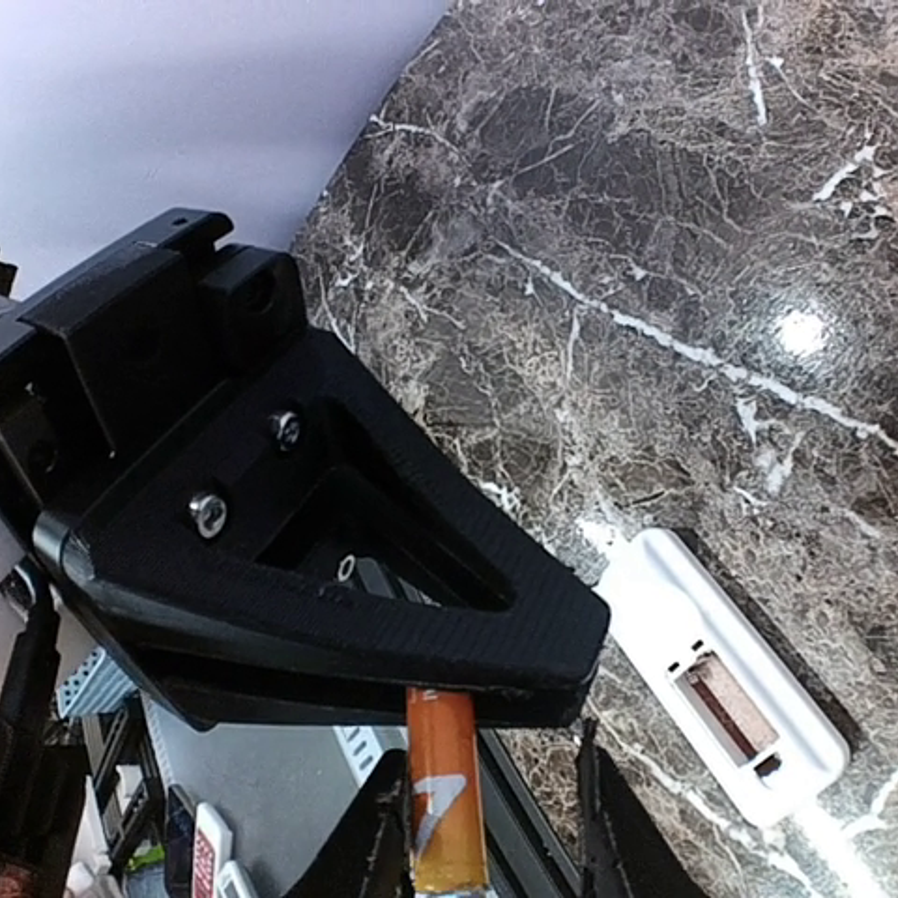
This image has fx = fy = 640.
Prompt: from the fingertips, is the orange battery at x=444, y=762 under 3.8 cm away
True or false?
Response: true

